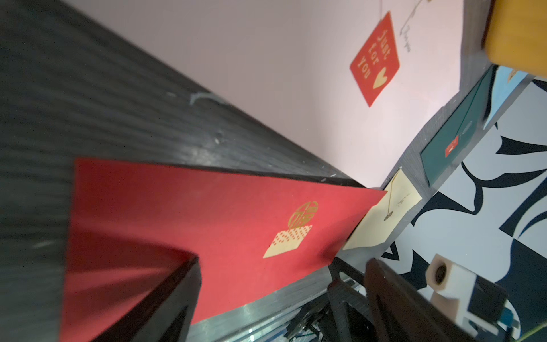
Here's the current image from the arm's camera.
Q1. A person stands opposite the camera, facing it. Is 'reach left from the red envelope near (x=160, y=210)' the right advice for getting the cream envelope near (x=270, y=54)?
A1. yes

Q2. The red envelope near (x=160, y=210) lands on which side, right or left, if the image is flipped side-to-side?
A2. right

Q3. If someone viewed this photo upside down, would the red envelope near (x=160, y=210) look lower than the cream envelope near (x=270, y=54) to them?
A3. no

Q4. In pixel coordinates where y counts downward from the top row, which of the cream envelope near (x=270, y=54) or the red envelope near (x=160, y=210) has the smaller y value?
A4. the cream envelope

